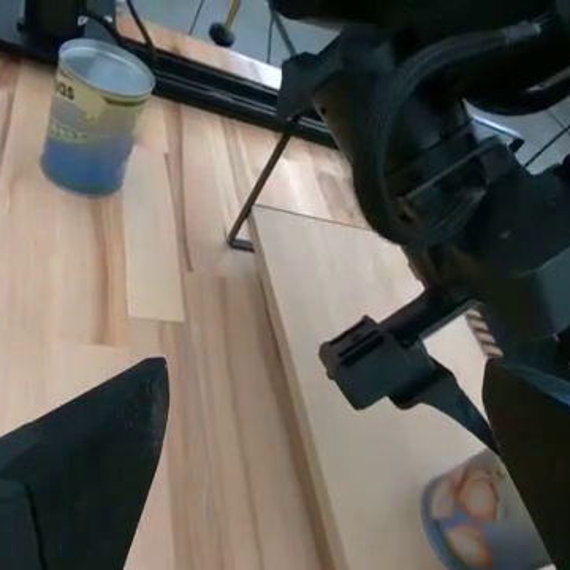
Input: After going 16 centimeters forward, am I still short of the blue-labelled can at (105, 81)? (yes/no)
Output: yes
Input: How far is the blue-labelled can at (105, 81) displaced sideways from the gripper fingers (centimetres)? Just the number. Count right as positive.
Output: -14
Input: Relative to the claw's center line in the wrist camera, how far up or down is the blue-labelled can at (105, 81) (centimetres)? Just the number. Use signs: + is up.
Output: +7
